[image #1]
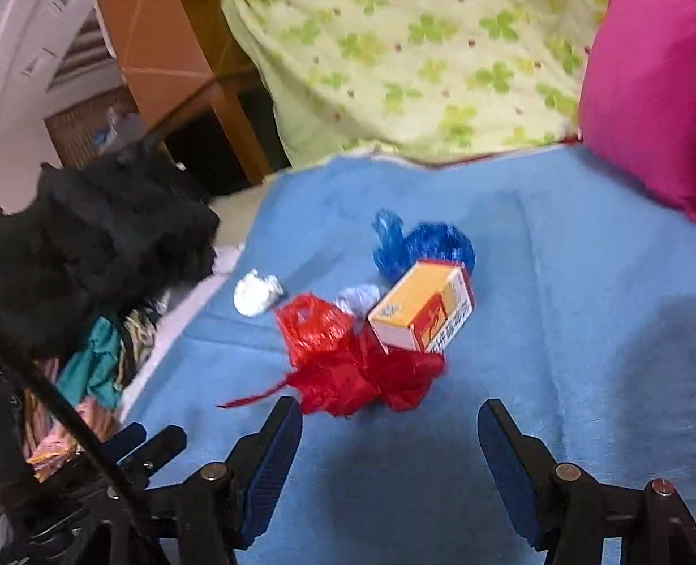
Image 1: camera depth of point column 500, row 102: 68.2 centimetres.
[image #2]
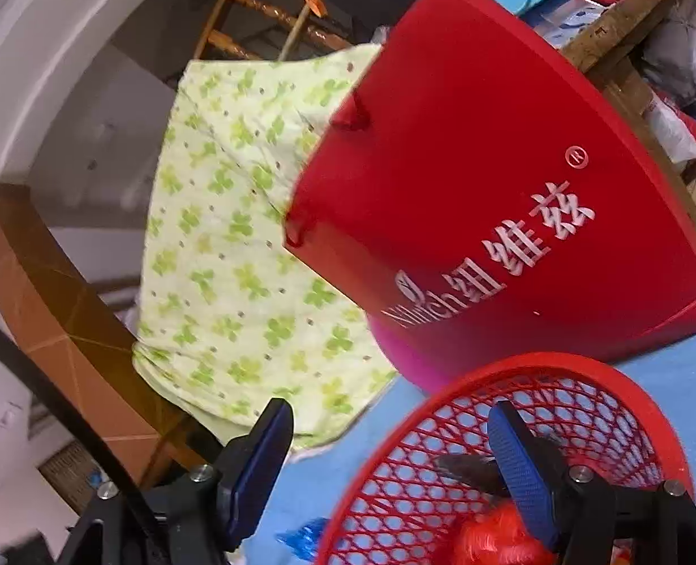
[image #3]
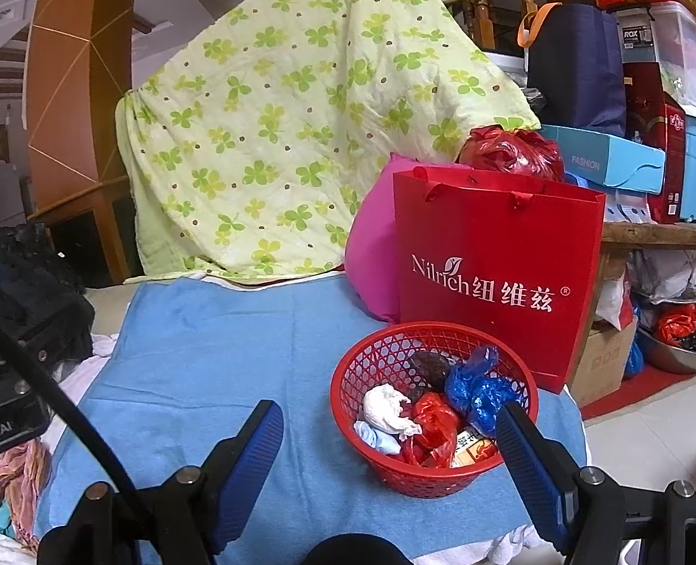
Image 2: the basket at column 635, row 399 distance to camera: 9.8 centimetres.
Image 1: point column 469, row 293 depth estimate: 28.0 centimetres.
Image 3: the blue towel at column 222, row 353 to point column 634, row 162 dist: 96.7 centimetres.
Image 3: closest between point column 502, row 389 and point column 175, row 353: Point column 502, row 389.
